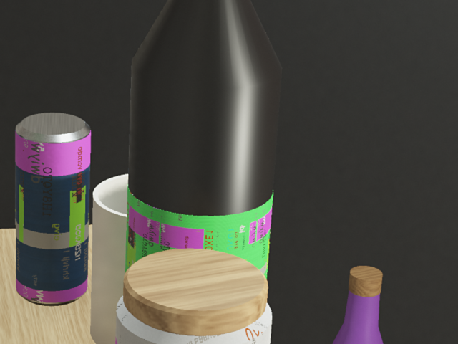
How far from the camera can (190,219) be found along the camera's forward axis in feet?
2.62

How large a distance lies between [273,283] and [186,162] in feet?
2.84

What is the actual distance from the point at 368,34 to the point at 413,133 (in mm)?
119

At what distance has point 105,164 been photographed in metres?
1.68

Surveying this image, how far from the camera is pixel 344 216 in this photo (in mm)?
1570

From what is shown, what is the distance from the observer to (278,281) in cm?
163.4

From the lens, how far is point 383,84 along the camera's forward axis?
1498 millimetres

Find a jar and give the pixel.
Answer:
(193,300)

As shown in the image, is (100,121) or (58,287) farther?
(100,121)

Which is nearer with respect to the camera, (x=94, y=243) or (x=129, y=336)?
(x=129, y=336)

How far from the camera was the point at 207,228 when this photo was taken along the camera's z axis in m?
0.80

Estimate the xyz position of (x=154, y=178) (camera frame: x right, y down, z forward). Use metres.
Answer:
(-0.043, 0.004, 0.798)

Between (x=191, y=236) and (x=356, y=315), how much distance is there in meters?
0.50

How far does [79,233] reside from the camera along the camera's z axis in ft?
3.27

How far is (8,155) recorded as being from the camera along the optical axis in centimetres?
173.3

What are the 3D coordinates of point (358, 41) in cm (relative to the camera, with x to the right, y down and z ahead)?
(13.9, -14.1, 149.3)

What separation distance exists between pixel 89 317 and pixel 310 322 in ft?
2.19

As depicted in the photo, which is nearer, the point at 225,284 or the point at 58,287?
the point at 225,284
